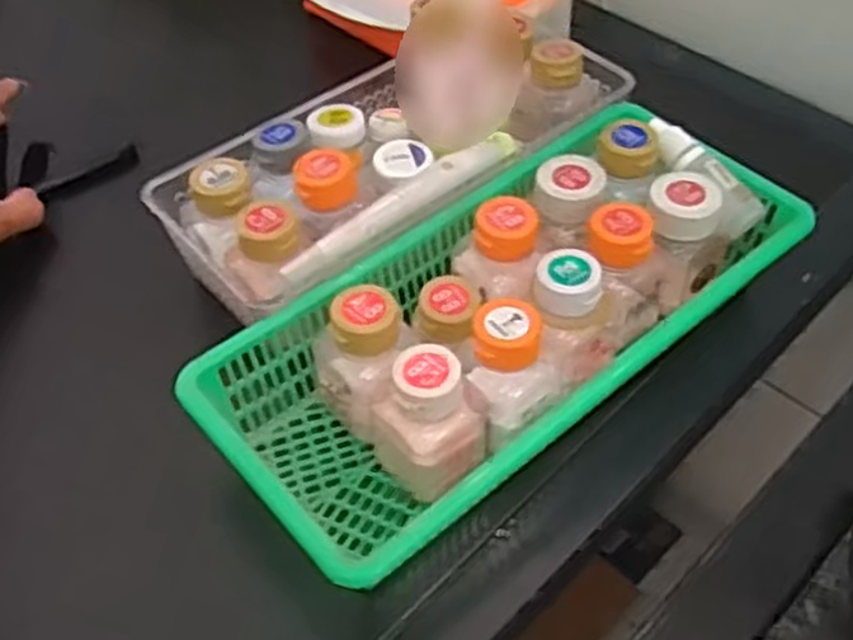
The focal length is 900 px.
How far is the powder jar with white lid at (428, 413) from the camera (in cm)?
39.4
